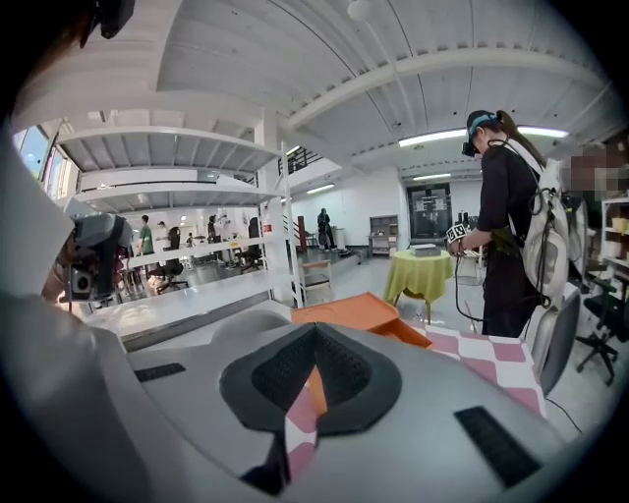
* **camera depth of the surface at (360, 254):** 13.9 ft
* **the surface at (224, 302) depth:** 3.2 ft
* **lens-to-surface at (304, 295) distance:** 5.9 ft
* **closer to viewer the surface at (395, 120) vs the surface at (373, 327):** the surface at (373, 327)
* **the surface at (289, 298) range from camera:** 6.7 ft
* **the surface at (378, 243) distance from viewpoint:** 15.2 ft
